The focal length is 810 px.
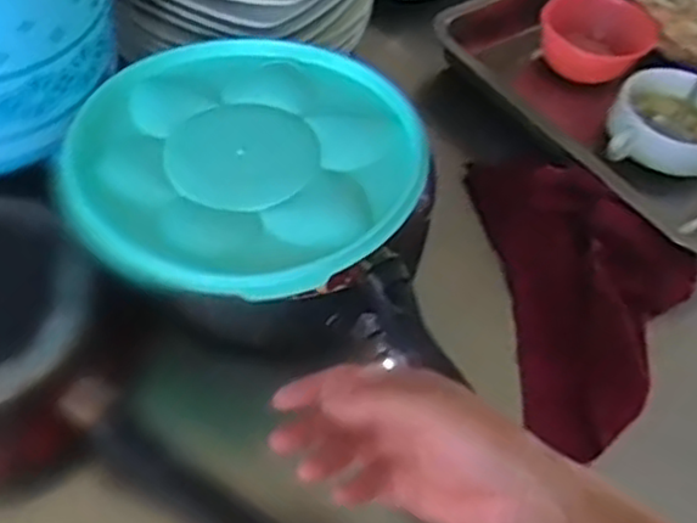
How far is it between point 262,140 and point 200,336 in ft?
0.490

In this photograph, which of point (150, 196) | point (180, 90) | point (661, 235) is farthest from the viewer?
point (661, 235)

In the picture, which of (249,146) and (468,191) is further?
(468,191)

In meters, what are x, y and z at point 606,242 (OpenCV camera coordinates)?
(0.192, -0.016, 0.675)

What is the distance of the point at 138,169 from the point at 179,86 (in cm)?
10.6

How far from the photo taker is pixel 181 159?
1.860 ft

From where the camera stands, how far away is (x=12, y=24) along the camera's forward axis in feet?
1.586

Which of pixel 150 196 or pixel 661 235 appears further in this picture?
pixel 661 235

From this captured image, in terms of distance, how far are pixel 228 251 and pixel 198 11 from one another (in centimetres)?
27.2

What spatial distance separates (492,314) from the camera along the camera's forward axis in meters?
0.808

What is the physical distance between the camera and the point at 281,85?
0.624m

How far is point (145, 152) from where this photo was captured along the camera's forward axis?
566mm

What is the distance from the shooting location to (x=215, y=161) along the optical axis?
569 mm

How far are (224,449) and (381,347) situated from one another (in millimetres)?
134

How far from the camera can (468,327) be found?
2.690ft

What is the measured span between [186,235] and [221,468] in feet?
0.585

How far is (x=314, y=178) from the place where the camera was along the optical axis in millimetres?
566

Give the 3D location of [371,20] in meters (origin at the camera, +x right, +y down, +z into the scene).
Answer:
(0.021, -0.259, 0.875)

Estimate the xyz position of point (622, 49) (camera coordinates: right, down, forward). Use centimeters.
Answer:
(26.8, -21.7, 87.8)

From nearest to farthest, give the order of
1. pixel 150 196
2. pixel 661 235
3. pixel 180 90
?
pixel 150 196 < pixel 180 90 < pixel 661 235

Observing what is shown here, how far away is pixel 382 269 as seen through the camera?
1.782 feet

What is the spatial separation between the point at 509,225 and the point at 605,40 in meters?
0.290
